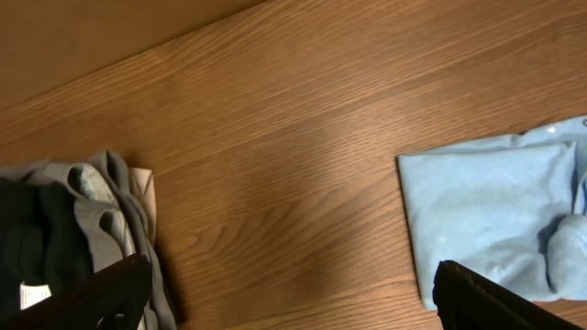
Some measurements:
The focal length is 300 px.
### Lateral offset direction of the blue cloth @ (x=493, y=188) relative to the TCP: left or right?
Right.

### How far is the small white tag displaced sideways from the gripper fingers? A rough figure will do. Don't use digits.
Left by two hundred fifty-seven millimetres.

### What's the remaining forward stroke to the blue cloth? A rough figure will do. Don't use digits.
Two hundred twelve millimetres.

